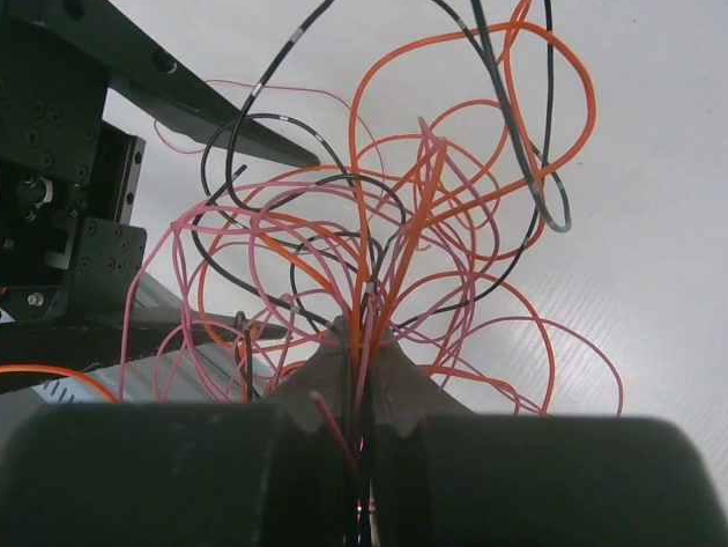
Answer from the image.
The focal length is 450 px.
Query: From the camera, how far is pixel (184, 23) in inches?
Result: around 16 inches
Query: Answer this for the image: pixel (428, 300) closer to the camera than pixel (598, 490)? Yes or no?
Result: no
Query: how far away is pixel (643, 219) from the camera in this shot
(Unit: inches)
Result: around 12 inches
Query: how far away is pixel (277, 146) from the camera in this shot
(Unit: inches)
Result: around 8 inches
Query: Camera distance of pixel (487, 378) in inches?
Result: around 12 inches
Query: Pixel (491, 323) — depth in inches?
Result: around 13 inches
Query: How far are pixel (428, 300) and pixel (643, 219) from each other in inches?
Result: around 6 inches
